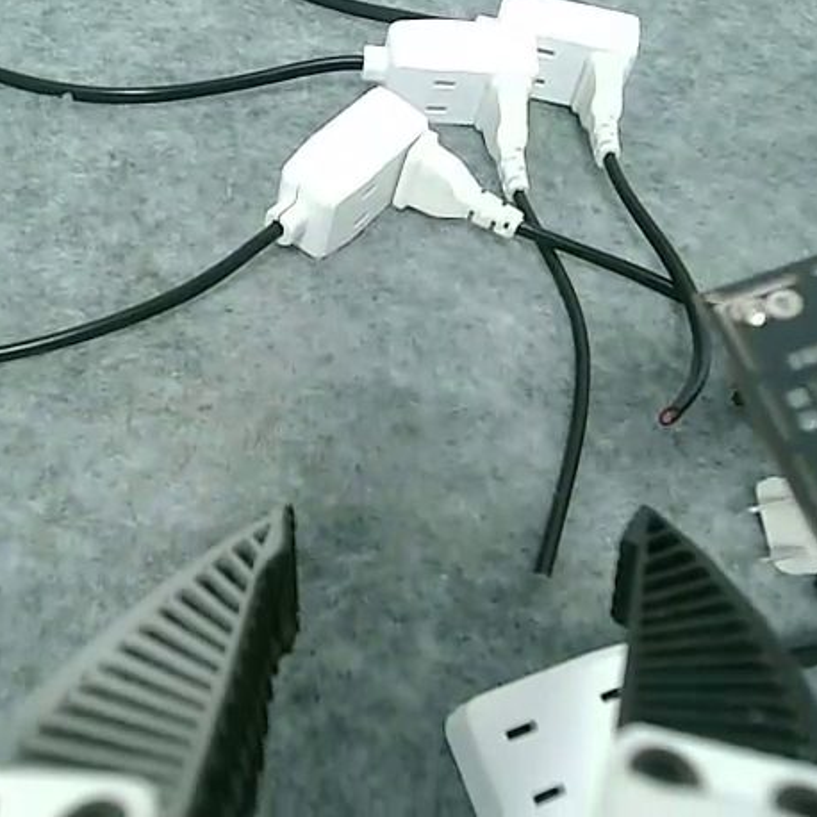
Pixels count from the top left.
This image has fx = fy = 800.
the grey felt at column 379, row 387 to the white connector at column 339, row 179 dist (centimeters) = 5.8
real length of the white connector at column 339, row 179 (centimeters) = 5.7
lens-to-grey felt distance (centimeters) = 21.6
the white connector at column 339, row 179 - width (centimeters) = 3.1
